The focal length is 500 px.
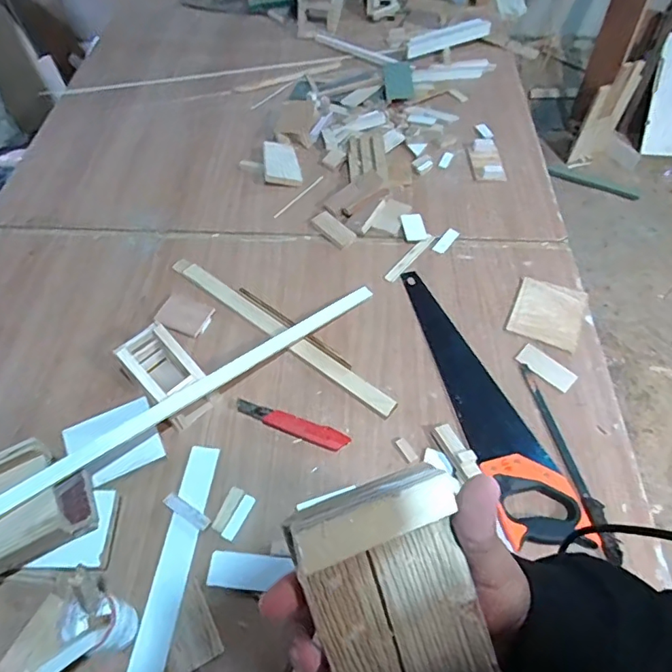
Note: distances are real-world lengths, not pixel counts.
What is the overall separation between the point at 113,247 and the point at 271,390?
18.73 inches

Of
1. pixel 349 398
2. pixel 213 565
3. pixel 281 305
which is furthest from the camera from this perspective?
pixel 281 305

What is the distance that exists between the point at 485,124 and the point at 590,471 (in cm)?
85.8

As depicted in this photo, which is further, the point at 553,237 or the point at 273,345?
the point at 553,237

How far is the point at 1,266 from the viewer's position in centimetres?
99.3

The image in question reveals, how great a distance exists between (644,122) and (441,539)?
9.202 feet

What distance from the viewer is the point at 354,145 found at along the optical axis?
1.152 metres

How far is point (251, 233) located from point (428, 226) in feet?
1.201

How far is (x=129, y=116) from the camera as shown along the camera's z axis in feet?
4.205

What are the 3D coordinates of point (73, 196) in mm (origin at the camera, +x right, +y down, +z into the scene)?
(-587, -311, 1122)

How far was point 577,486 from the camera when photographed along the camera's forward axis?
0.719 meters

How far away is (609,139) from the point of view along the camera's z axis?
2255mm

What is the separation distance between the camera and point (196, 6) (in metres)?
1.712

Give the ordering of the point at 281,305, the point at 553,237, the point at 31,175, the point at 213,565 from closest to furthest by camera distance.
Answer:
1. the point at 213,565
2. the point at 281,305
3. the point at 553,237
4. the point at 31,175

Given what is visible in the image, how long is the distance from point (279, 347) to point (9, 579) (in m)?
0.476

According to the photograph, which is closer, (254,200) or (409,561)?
(409,561)

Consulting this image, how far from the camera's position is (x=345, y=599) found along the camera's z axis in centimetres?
23.2

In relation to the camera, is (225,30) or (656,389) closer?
(225,30)

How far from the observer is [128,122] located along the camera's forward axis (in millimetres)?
1269

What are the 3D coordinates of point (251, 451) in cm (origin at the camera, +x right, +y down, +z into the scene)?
(-12.8, 17.4, 76.0)

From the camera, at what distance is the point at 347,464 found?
0.746m

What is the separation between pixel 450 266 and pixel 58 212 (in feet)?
2.773

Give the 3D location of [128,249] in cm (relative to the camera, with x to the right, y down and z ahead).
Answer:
(-41.7, -17.3, 100.9)
